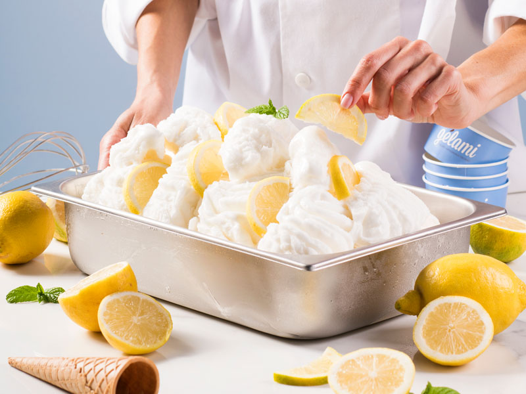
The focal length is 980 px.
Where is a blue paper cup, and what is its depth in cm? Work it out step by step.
Location: (468, 144)
Endpoints: (425, 143), (514, 146)
Apparent size = √((514 − 425)² + (146 − 143)²) = 89 px
Physical size ≈ 9.6 cm
Depth = focal length × physical size / apparent size = 980 × 9.6 / 89 = 105.7 cm
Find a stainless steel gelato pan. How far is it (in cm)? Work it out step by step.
Location: (263, 272)
Endpoints: (72, 253), (467, 249)
Apparent size = √((467 − 72)² + (253 − 249)²) = 395 px
Physical size ≈ 31.9 cm
Depth = focal length × physical size / apparent size = 980 × 31.9 / 395 = 79.1 cm
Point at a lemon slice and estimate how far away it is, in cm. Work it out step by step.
Location: (453, 330)
Endpoints: (413, 336), (492, 324)
Apparent size = √((492 − 413)² + (336 − 324)²) = 80 px
Physical size ≈ 6.0 cm
Depth = focal length × physical size / apparent size = 980 × 6.0 / 80 = 73.5 cm
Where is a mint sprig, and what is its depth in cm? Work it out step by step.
Location: (34, 294)
Endpoints: (5, 296), (63, 291)
Apparent size = √((63 − 5)² + (296 − 291)²) = 58 px
Physical size ≈ 5.1 cm
Depth = focal length × physical size / apparent size = 980 × 5.1 / 58 = 86.2 cm
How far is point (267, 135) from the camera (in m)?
0.853
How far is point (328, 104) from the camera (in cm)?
84.9
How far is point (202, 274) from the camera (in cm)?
80.3
